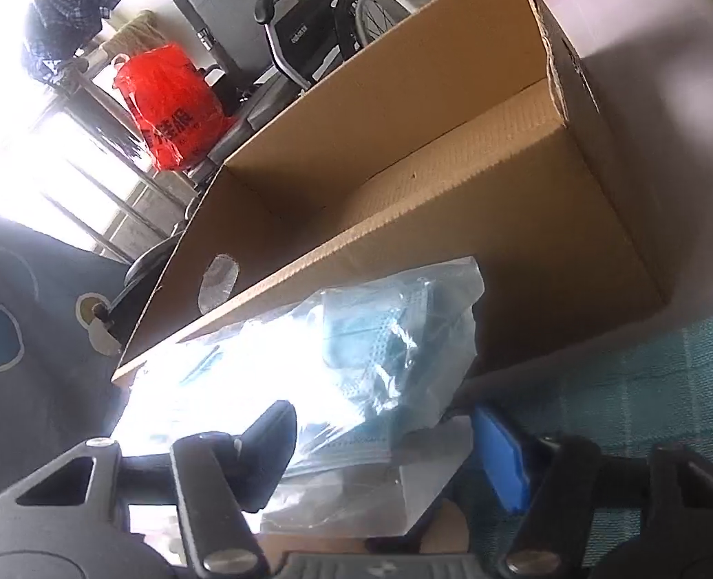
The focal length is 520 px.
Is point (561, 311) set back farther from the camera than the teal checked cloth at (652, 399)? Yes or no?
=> yes
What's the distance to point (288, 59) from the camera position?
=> 117.6 cm
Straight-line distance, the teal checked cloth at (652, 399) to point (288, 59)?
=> 119.9 cm
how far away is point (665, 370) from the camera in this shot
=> 19.6 cm
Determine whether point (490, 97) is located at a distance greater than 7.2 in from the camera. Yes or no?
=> yes
